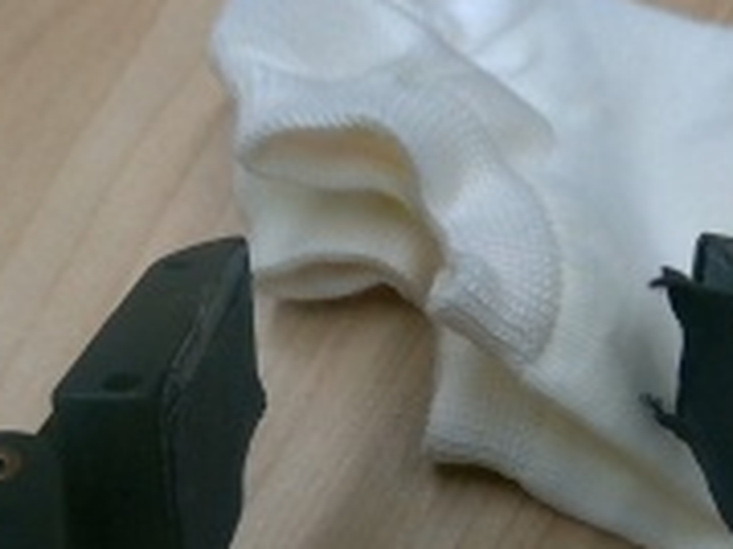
In this image, the depth of the spot at [677, 383] is roughly ten centimetres.
The 3D distance between the spot at [198, 223] and the spot at [714, 313] comes to nine centimetres.
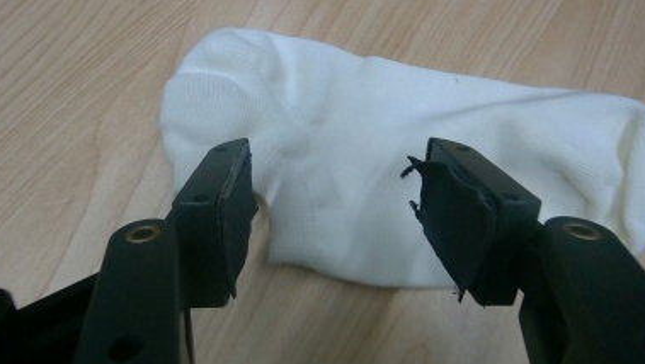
In this image, the depth of the spot at [75, 228] is roughly twelve centimetres.
The 3D distance between the spot at [48, 119] and the spot at [366, 153] comes to twelve centimetres.
